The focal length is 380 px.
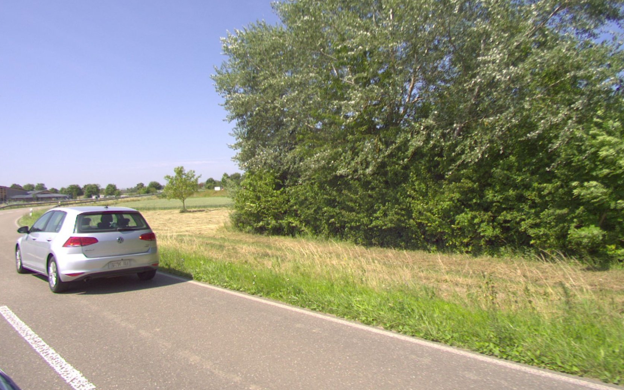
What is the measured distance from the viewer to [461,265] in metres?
12.1

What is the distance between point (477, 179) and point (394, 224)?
3.39m

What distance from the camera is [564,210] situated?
10985 millimetres

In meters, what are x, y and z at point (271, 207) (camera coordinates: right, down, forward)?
(-2.23, 0.64, 20.37)

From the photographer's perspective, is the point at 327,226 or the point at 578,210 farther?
the point at 327,226

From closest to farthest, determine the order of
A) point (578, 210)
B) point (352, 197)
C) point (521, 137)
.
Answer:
point (578, 210), point (521, 137), point (352, 197)

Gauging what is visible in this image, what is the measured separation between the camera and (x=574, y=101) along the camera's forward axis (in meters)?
11.3

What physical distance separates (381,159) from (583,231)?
19.8 feet

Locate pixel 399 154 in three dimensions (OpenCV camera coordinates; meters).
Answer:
(3.52, -1.58, 15.24)

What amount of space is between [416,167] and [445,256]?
10.5 feet

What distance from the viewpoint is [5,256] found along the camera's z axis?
10.5 metres

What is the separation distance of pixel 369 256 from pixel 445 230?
2.86 m

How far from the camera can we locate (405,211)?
14107 mm

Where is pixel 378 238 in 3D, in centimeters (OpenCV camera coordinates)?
(265, 172, 1522)

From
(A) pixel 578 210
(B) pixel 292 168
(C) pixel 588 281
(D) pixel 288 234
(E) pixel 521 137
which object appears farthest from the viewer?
(D) pixel 288 234

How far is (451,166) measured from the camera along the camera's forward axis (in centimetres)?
1308

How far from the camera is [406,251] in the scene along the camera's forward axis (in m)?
14.4

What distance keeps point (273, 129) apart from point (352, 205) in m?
8.82

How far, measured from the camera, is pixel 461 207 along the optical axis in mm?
13328

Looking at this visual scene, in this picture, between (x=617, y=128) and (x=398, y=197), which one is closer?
(x=617, y=128)

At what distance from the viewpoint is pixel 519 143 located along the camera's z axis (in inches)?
528

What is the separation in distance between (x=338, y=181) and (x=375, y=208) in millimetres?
2162

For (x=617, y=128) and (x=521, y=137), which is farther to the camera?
(x=521, y=137)
